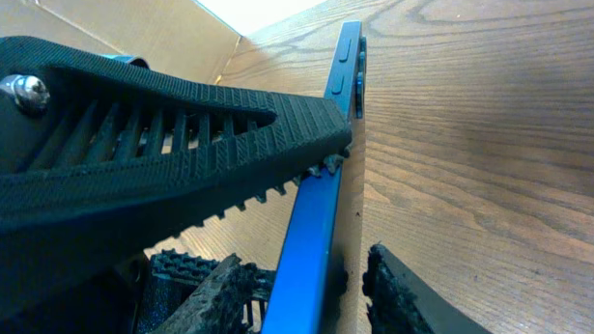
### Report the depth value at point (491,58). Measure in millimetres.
297 millimeters.

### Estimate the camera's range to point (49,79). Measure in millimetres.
62 millimeters.

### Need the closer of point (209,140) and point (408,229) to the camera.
Point (209,140).

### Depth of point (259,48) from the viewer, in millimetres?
764 millimeters.

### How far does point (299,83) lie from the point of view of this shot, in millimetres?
547 millimeters.

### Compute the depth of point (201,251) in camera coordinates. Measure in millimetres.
555 millimeters.

